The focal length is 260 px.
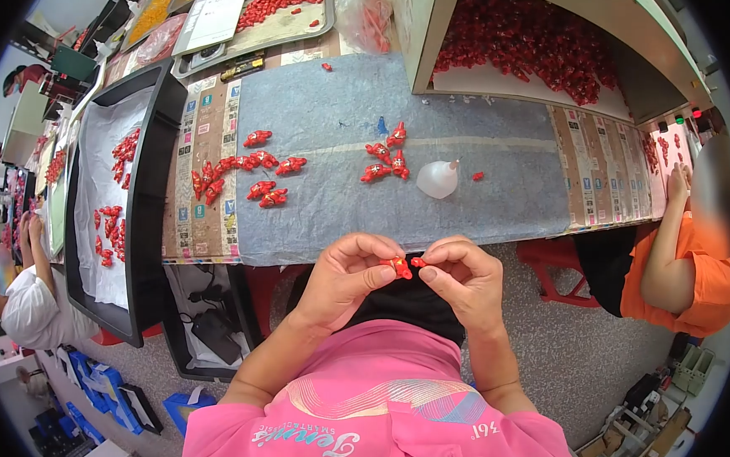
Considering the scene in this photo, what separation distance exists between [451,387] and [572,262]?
72.1 centimetres

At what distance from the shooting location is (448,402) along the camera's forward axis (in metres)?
0.22

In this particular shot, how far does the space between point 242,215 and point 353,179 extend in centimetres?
15.9

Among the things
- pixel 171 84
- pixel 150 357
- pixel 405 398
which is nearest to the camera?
pixel 405 398

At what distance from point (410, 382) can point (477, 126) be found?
343 mm

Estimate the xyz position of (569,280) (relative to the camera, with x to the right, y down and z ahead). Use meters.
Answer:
(1.058, 0.262, 0.996)

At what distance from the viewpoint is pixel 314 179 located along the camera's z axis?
327 millimetres

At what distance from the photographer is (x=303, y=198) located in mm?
328

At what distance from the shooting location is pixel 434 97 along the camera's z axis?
327 mm

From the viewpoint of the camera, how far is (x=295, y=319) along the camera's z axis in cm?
26.3

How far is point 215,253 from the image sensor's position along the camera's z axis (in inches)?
12.99

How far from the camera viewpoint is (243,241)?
0.33 meters

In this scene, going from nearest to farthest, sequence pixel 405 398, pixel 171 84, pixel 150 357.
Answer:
pixel 405 398 < pixel 171 84 < pixel 150 357

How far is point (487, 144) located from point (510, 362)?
31.9 centimetres

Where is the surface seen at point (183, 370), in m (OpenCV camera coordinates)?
(-0.527, 0.413, 0.526)

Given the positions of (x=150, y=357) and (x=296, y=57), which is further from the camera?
(x=150, y=357)

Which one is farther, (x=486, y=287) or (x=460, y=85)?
(x=460, y=85)

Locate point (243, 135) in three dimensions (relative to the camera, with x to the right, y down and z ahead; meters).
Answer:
(-0.179, -0.138, 0.332)

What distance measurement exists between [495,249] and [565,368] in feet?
3.08

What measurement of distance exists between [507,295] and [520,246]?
0.755ft

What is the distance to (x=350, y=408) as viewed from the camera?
7.95 inches

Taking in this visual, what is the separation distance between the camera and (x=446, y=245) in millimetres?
237
